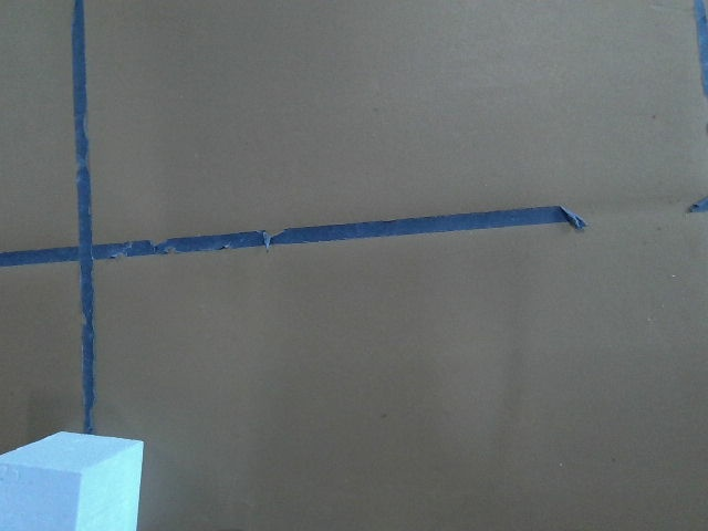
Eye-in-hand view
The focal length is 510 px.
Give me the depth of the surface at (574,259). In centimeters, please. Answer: about 29.7 centimeters
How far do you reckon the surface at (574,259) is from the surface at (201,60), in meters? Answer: about 0.267 meters
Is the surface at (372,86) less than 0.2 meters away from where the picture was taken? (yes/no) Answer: no
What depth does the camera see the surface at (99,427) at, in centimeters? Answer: about 33.6 centimeters
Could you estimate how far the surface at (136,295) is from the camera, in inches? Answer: about 13.3 inches
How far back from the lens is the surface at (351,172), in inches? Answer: about 12.6 inches
